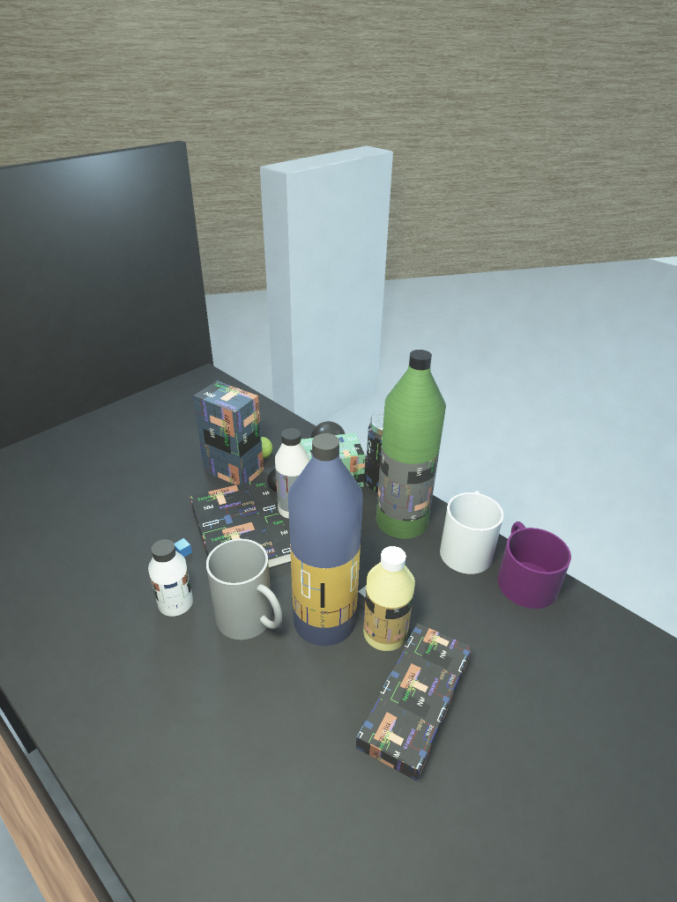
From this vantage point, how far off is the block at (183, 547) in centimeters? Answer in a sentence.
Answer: Seen from the camera, the block at (183, 547) lies at a depth of 92 cm.
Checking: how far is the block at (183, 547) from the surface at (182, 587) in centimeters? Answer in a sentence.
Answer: The surface at (182, 587) lies at a distance from the block at (183, 547) of about 11 cm.
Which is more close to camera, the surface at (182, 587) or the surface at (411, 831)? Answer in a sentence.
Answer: Depth-wise, of the surface at (182, 587) and the surface at (411, 831), the nearer is the surface at (411, 831).
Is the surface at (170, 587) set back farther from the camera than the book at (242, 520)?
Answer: Nope.
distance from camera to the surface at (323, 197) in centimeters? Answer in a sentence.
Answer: The surface at (323, 197) appears at a camera distance of 220 cm.
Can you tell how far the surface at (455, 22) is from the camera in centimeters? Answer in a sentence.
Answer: The photo places the surface at (455, 22) at a depth of 337 cm.
